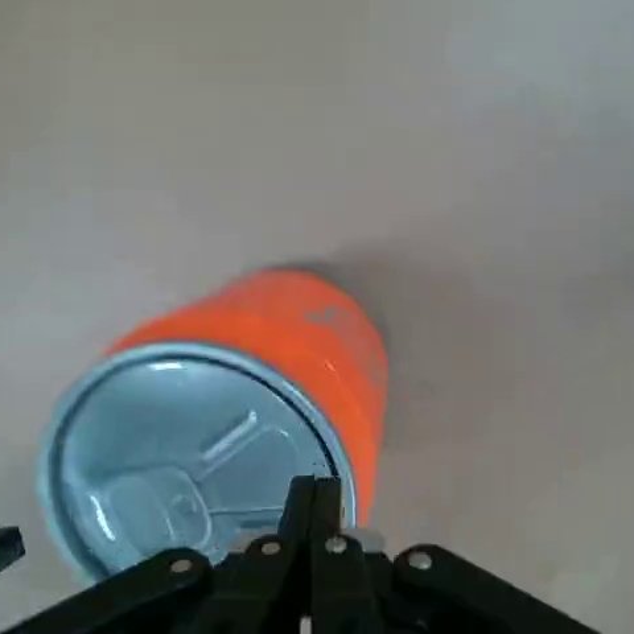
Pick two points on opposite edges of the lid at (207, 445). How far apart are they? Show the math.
Physical size ~ 14.0 cm
Edges: (41, 492), (320, 415)
Size in pixels = sqrt((320 - 41)**2 + (492 - 415)**2) = 289 px
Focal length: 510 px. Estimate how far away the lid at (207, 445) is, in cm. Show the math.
Distance from the camera = focal length * physical size / size in pixels = 510 * 14.0 / 289 = 24.7 cm
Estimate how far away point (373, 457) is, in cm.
28.7
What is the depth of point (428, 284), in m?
0.423
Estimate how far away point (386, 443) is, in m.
0.458
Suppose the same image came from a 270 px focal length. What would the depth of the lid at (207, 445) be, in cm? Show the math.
Distance from the camera = focal length * physical size / size in pixels = 270 * 14.0 / 289 = 13.1 cm
